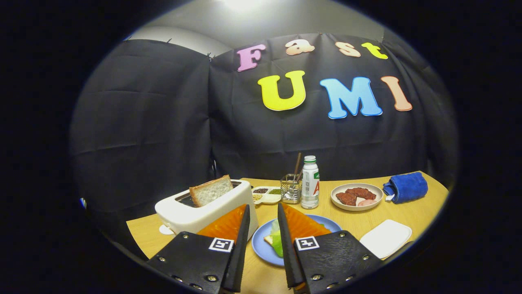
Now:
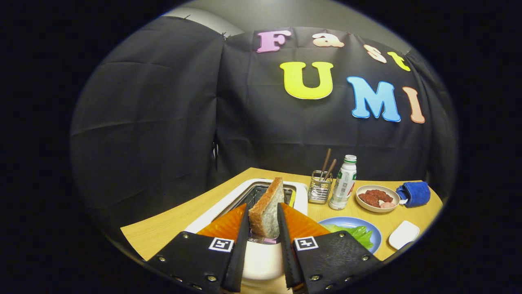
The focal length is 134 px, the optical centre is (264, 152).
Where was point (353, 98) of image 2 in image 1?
[328, 100]
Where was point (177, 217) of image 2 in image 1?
hidden
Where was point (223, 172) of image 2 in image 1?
hidden
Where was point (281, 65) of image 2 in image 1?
[259, 81]
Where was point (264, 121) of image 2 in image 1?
[249, 135]
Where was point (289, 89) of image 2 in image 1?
[267, 103]
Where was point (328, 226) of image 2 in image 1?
hidden
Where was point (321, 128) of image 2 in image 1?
[299, 135]
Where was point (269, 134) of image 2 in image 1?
[254, 146]
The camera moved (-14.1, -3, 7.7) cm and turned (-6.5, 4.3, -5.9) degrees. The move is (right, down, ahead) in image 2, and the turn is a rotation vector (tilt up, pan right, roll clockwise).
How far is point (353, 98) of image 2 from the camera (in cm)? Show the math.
Same point in image 1: (328, 100)
Lens distortion: too large to triangulate
Depth by eye ~ 55.4 cm
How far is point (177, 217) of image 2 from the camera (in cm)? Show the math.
Same point in image 1: hidden, so can't triangulate
Depth by eye ~ 30.9 cm
